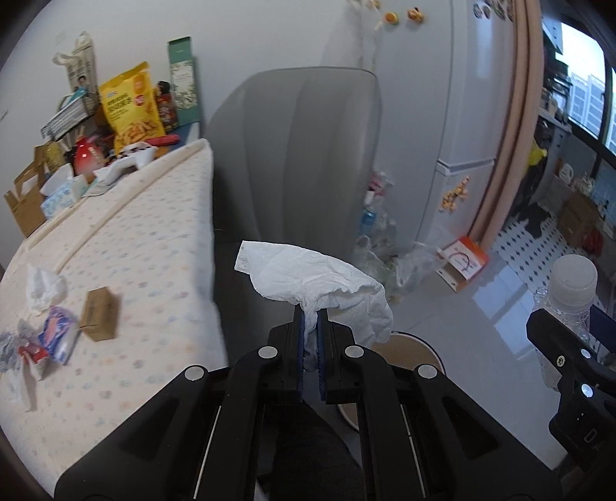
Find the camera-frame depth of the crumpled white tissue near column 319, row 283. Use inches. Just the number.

5.1

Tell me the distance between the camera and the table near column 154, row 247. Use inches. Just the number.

9.4

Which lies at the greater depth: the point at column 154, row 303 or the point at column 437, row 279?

point at column 437, row 279

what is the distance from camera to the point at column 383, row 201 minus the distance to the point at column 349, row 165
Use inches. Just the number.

30.6

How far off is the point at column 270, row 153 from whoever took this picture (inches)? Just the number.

20.3

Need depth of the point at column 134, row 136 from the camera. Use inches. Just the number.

21.4

